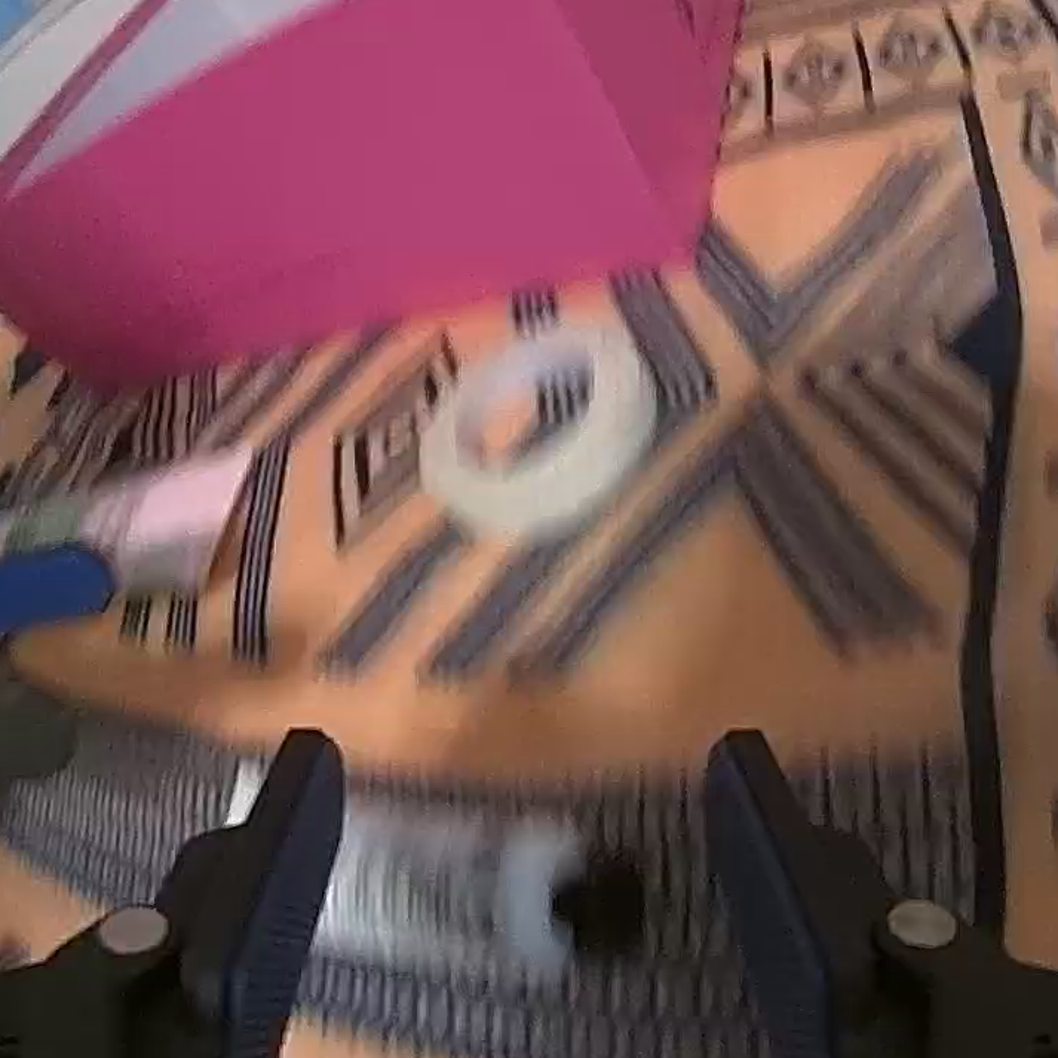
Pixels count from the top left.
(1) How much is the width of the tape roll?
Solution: roughly 56 mm
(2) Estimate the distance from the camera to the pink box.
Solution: roughly 193 mm
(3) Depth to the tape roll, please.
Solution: roughly 196 mm
